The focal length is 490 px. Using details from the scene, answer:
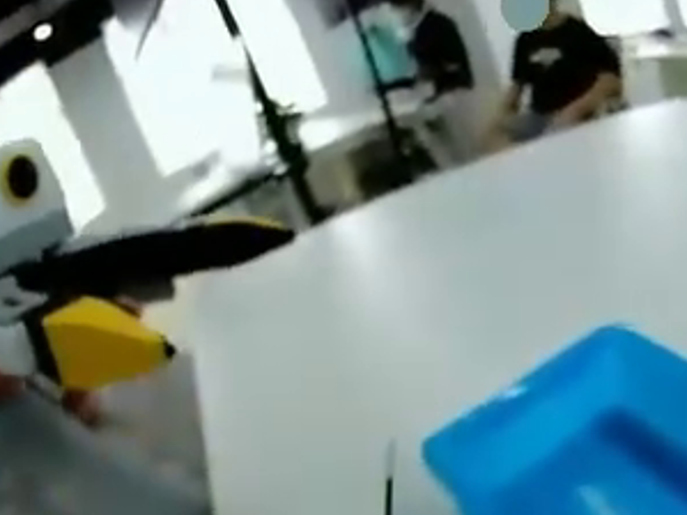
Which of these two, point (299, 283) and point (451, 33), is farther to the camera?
point (451, 33)

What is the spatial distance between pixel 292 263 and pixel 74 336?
1.763ft

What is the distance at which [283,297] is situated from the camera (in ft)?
1.870

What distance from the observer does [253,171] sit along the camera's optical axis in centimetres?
87.8

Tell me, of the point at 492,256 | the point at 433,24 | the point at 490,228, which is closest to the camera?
the point at 492,256

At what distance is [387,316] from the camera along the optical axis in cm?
43.2

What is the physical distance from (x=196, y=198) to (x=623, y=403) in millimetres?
835

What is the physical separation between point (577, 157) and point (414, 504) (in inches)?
25.31

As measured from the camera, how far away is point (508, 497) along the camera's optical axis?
208 millimetres

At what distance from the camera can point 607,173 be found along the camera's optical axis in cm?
59.2

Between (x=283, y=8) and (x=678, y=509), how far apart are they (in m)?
4.372

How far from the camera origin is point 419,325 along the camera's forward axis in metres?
0.399

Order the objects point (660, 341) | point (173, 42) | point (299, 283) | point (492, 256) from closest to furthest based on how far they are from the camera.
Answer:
point (660, 341) < point (492, 256) < point (299, 283) < point (173, 42)

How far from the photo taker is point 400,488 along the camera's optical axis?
244mm

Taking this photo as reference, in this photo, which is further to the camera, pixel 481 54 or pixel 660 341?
pixel 481 54

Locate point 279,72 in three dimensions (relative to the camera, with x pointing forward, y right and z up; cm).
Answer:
(396.9, -55.9, 160.8)

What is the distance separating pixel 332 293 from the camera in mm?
528

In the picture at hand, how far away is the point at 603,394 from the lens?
222mm

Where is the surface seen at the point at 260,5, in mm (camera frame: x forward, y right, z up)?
(3772, -725, 2199)

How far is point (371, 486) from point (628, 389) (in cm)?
15.3

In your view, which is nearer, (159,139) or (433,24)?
(433,24)

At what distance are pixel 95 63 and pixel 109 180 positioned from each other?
1046 mm

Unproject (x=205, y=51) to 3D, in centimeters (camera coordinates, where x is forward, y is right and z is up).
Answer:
(373.7, -115.0, 176.5)
